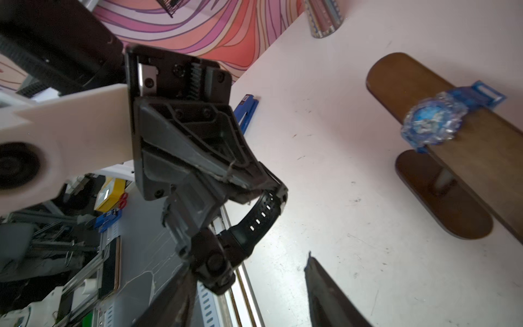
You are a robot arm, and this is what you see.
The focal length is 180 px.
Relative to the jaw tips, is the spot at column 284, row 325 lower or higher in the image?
In the image, the spot at column 284, row 325 appears lower than the jaw tips.
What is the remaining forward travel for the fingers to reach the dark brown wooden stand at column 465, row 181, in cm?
Approximately 6.6 cm.
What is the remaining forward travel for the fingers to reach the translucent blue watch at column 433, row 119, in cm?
Approximately 9.9 cm.
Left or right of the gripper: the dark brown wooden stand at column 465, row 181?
Right, judging by the image.
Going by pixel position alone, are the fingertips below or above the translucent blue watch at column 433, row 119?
In the camera image, the fingertips are below the translucent blue watch at column 433, row 119.
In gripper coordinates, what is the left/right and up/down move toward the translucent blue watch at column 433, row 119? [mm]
You'd move 159 mm right and 48 mm up.
